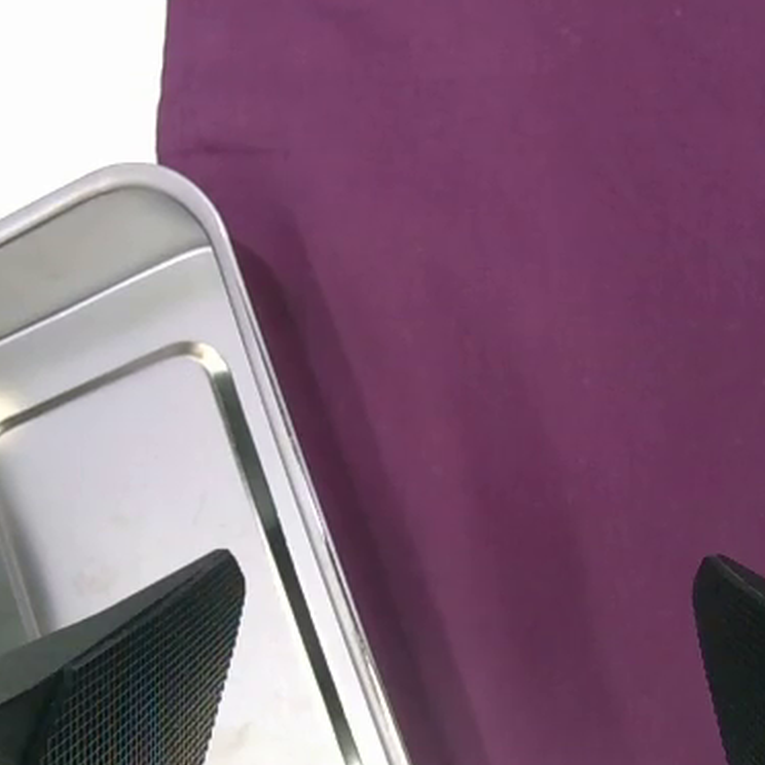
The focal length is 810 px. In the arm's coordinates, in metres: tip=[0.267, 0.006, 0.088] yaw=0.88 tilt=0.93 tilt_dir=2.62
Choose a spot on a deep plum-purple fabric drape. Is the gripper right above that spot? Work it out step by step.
Deep plum-purple fabric drape: at (607, 323)
Spot straight below the gripper: (528, 560)
Error right in the picture ≈ 0.022 m
Error up in the picture ≈ 0.065 m
Picture right, in the arm's axes = (cos(yaw), sin(yaw)) = (cos(0.88), sin(0.88)) = (0.637, 0.771)
Picture up, in the arm's axes = (-sin(yaw), cos(yaw)) = (-0.771, 0.637)
Move = error right × picture right + error up × picture up = 0.022 × (0.637, 0.771) + 0.065 × (-0.771, 0.637) = (-0.036, 0.058) m
New position = tip + move = (0.267, 0.006) + (-0.036, 0.058) = (0.231, 0.064) m
Length of the move = √((-0.036)² + 0.058²) = 0.068 m
Lined up (within 0.02 m)? 0.068 ≥ 0.02, so no
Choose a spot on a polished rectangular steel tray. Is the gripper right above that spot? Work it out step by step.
Polished rectangular steel tray: at (44, 414)
Spot straight below the gripper: (528, 560)
Error right in the picture ≈ -0.156 m
Error up in the picture ≈ 0.044 m
Picture right, in the arm's axes = (cos(yaw), sin(yaw)) = (cos(0.88), sin(0.88)) = (0.637, 0.771)
Picture up, in the arm's axes = (-sin(yaw), cos(yaw)) = (-0.771, 0.637)
Move = error right × picture right + error up × picture up = -0.156 × (0.637, 0.771) + 0.044 × (-0.771, 0.637) = (-0.133, -0.092) m
New position = tip + move = (0.267, 0.006) + (-0.133, -0.092) = (0.134, -0.086) m
Length of the move = √((-0.133)² + (-0.092)²) = 0.162 m
Lined up (within 0.02 m)? 0.162 ≥ 0.02, so no
